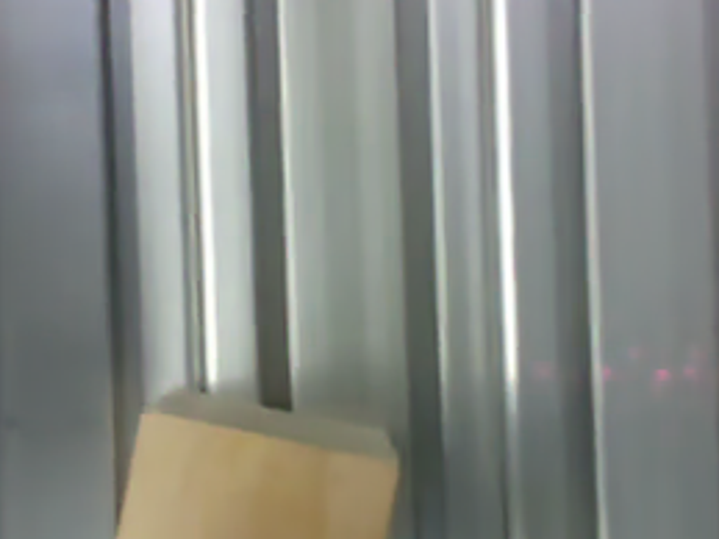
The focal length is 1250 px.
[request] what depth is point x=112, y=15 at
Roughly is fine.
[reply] I'd say 0.33 metres.
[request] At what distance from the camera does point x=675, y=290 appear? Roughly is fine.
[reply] Maybe 0.34 metres.
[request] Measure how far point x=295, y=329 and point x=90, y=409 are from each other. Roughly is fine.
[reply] It comes to 0.06 metres.
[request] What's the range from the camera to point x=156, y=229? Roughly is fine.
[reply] I'd say 0.33 metres.
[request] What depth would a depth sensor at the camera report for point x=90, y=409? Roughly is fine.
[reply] 0.33 metres, roughly.
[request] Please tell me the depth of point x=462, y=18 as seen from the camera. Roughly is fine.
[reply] 0.33 metres or so.
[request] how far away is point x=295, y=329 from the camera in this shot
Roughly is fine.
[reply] Around 0.33 metres.
